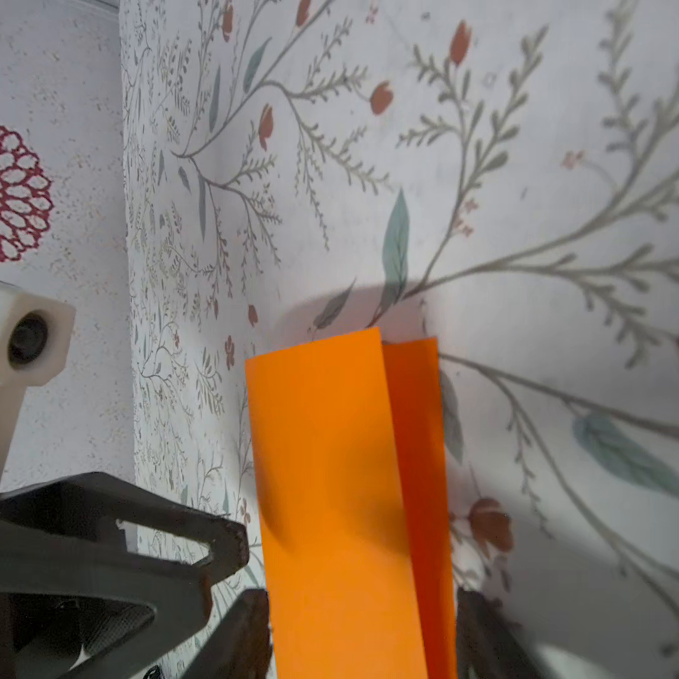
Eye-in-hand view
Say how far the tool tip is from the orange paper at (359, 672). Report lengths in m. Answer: 0.032 metres
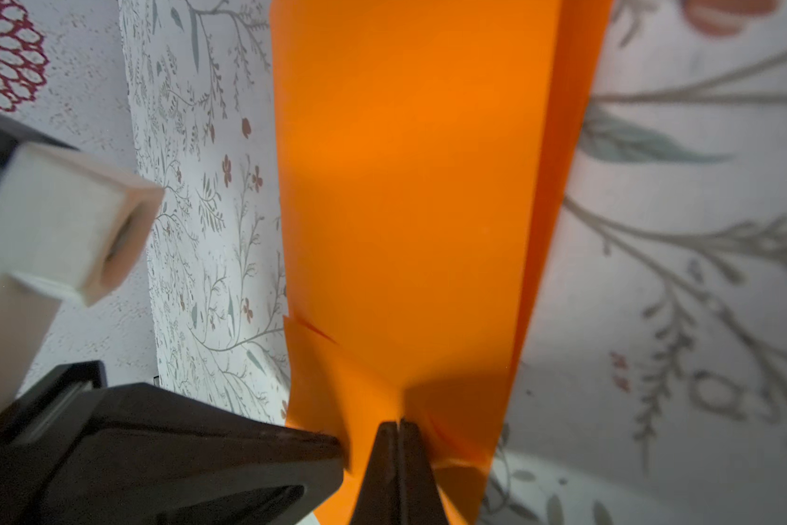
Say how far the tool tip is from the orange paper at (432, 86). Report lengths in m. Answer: 0.091 metres
